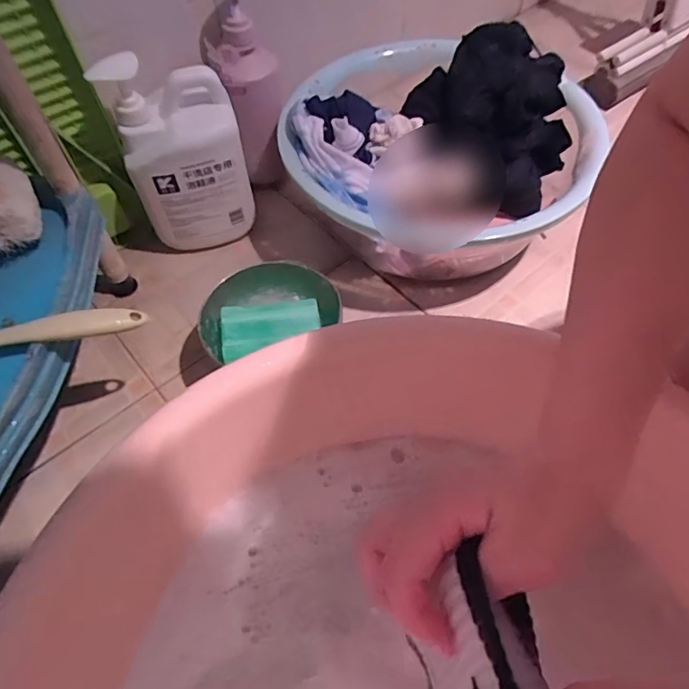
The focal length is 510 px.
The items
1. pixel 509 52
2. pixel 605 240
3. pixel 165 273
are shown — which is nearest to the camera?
pixel 605 240

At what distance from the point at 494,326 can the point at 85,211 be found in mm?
427

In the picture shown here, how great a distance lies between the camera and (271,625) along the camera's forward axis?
382mm

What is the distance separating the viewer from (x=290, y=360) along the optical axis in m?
0.389

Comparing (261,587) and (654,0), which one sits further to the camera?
(654,0)

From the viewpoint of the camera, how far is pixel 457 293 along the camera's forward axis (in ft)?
2.100

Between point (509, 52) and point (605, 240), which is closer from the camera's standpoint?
point (605, 240)

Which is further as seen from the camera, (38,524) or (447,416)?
(38,524)

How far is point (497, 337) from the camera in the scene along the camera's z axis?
40.8cm

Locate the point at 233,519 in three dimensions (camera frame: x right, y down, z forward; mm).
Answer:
(-94, 148, 429)

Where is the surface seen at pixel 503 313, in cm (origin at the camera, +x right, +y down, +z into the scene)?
(19.7, -3.8, 62.5)

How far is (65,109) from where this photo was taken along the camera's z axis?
55.4 centimetres

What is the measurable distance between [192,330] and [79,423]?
16.1 cm

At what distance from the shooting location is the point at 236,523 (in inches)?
16.83

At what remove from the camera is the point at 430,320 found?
405 mm

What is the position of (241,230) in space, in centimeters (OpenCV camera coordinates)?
(-13.9, -15.4, 68.4)

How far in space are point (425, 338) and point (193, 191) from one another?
0.363 meters

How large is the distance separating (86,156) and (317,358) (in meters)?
0.421

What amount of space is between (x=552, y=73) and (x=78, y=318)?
0.596m

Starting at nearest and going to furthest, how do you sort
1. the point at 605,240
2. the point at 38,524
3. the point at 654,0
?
the point at 605,240, the point at 38,524, the point at 654,0

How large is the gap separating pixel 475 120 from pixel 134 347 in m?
0.467

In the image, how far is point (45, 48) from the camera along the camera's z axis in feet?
1.661

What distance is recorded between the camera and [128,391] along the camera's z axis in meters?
0.576
